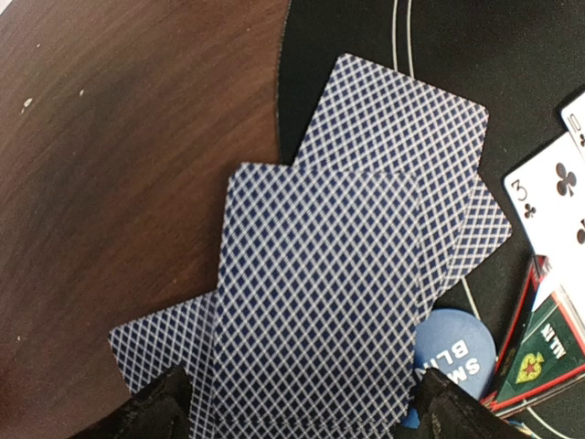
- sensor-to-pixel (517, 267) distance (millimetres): 97
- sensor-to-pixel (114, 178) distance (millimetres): 117
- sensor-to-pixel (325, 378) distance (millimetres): 92
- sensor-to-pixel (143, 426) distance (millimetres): 61
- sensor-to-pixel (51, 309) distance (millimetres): 118
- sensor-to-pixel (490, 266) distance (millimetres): 98
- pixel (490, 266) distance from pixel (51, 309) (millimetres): 200
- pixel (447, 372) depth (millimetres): 94
